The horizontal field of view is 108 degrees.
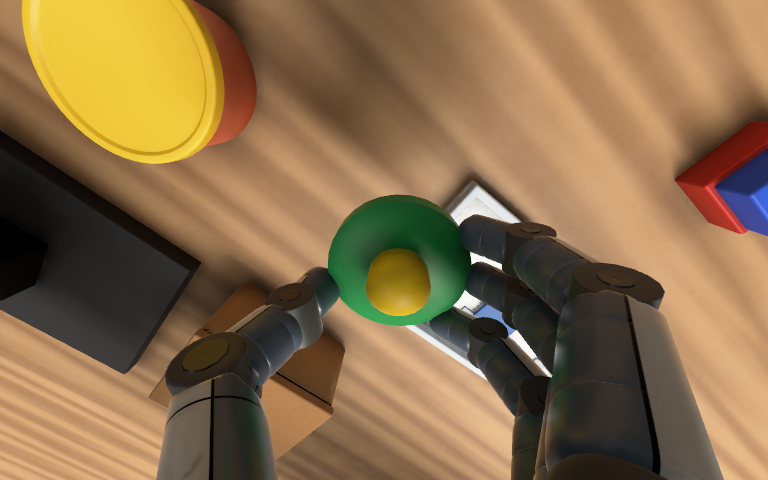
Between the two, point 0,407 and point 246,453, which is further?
point 0,407

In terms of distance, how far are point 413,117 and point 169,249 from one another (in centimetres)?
25.0

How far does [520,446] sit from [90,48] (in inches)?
10.54

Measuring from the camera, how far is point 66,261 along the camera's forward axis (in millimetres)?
267

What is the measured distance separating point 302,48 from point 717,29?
0.271 meters

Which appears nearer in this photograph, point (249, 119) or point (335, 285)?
point (335, 285)

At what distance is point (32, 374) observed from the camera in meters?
0.368

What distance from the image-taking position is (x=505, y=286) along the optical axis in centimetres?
10.9

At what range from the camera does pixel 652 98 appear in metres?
0.198

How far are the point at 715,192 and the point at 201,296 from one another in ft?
1.454

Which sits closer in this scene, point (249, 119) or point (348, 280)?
point (348, 280)

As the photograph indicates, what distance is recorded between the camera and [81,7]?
0.146 meters

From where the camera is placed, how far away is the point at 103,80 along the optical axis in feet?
0.525

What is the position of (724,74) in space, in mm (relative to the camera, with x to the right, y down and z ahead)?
(229, -111, 190)

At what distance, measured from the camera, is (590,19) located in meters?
0.182

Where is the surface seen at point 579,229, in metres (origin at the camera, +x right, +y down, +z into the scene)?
(0.166, -0.009, 0.240)

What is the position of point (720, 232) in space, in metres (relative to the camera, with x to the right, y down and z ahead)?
(0.278, -0.006, 0.233)

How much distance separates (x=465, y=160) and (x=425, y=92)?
0.193 feet

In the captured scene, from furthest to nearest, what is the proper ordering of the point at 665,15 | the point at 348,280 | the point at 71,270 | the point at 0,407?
the point at 0,407 → the point at 71,270 → the point at 665,15 → the point at 348,280

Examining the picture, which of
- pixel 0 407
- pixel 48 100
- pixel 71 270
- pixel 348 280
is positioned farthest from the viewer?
pixel 0 407

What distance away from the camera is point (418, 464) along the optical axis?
15.51 inches

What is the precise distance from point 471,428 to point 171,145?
42.1cm

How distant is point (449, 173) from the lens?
0.228 metres
